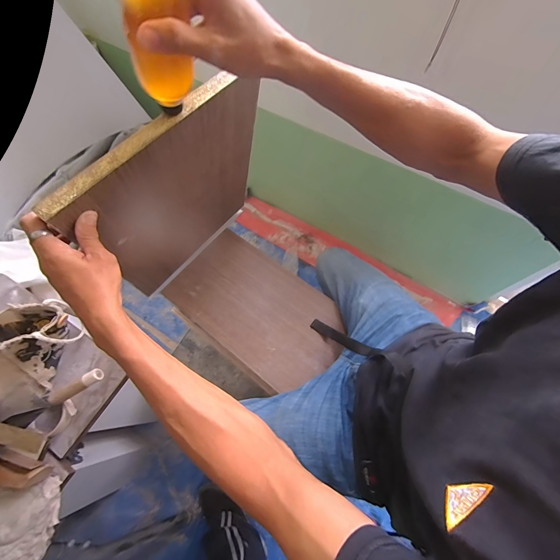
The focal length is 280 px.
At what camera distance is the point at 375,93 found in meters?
0.294

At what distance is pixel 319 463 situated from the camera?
18.30 inches

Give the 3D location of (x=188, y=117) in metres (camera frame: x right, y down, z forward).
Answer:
(-0.116, -0.206, 0.354)

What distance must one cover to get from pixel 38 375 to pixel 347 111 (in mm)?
766

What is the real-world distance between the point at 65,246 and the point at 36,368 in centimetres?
46.8

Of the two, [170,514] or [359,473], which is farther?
[170,514]

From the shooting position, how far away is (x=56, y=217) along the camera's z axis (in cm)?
29.1

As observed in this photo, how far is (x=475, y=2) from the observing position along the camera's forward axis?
463 millimetres

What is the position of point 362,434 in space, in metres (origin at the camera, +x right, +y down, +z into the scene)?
(0.133, 0.248, 0.447)

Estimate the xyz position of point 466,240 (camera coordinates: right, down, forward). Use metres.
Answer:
(0.553, -0.118, 0.826)

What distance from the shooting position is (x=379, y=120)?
0.318 metres

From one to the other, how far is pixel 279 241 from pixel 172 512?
3.476 feet

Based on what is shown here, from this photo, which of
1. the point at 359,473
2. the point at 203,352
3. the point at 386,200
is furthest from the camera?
the point at 203,352

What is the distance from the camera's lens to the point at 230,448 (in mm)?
281

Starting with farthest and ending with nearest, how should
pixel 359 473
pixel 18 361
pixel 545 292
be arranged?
pixel 18 361, pixel 359 473, pixel 545 292

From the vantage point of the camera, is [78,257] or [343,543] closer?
[343,543]

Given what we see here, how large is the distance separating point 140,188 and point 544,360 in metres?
0.457

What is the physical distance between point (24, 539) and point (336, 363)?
66.5 cm

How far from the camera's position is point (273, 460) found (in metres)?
0.286

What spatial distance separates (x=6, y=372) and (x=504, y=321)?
0.834 metres

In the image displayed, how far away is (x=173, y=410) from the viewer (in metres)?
0.286

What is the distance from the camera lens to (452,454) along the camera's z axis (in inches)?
9.53

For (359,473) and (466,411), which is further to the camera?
(359,473)
